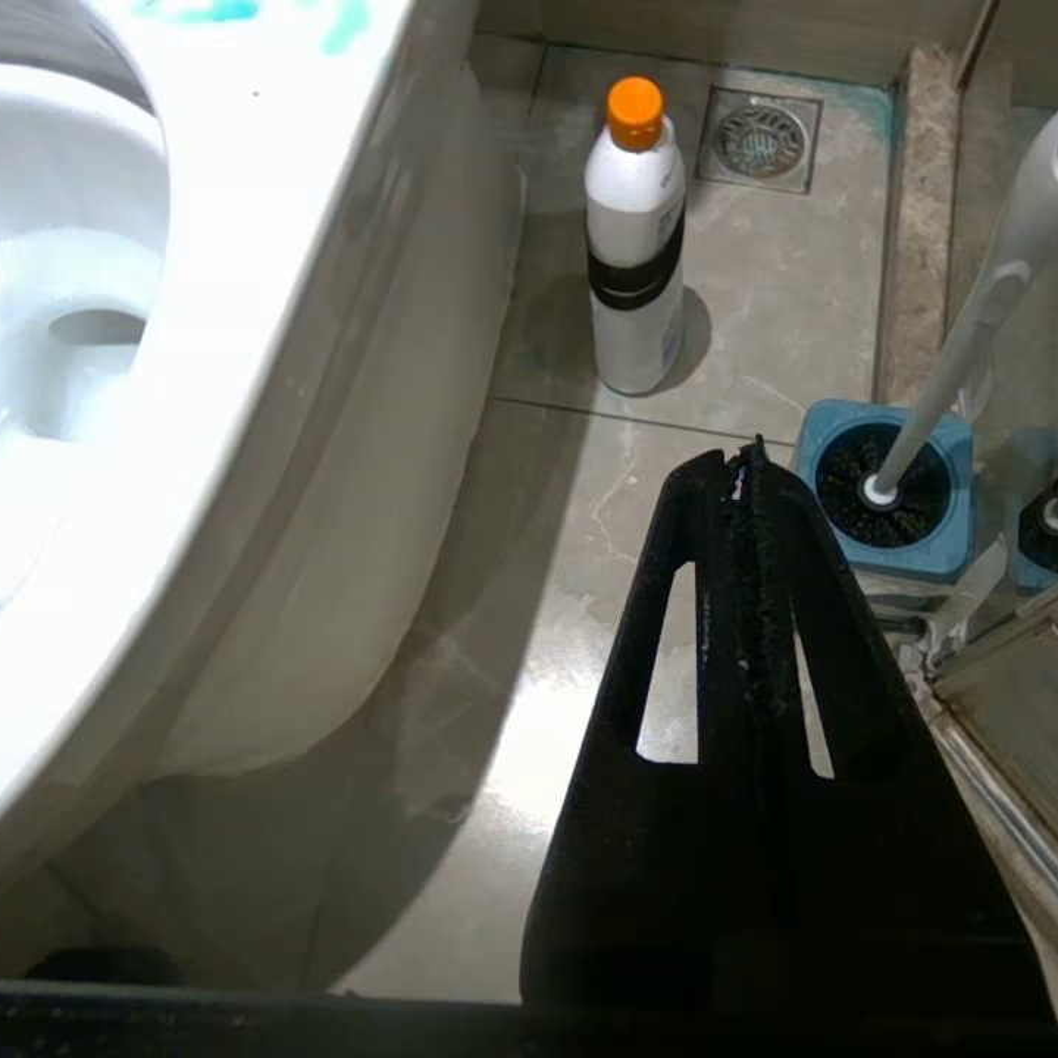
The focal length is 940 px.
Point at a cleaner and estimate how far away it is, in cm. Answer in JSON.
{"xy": [632, 171], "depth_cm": 53.8}
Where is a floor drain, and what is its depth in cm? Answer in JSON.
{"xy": [763, 127], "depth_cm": 84.7}
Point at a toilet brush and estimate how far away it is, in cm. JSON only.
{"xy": [913, 460], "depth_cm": 51.9}
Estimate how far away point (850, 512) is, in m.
0.564
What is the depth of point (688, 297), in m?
0.783
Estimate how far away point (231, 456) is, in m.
0.305
